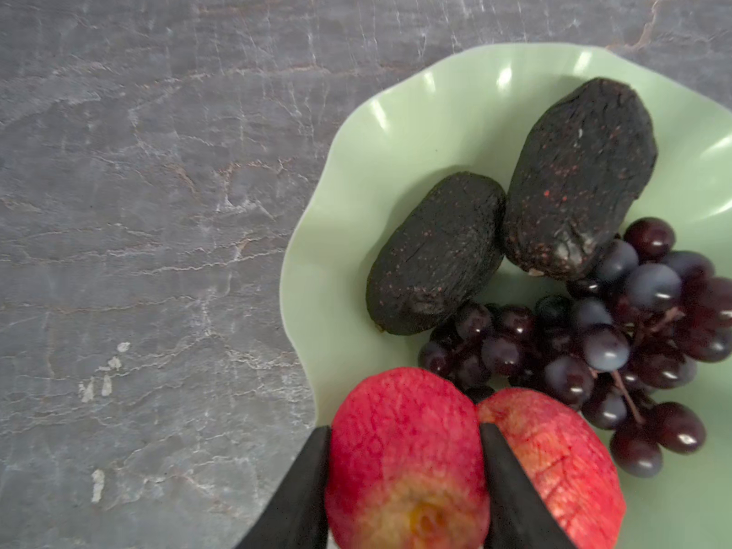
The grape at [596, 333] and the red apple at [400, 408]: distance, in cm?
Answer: 9.0 centimetres
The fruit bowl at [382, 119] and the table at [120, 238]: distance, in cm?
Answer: 17.6 centimetres
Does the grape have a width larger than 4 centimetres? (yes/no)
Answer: no
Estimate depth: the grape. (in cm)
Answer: 12.4 centimetres
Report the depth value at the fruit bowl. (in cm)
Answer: 14.5 centimetres
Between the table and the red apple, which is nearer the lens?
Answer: the red apple
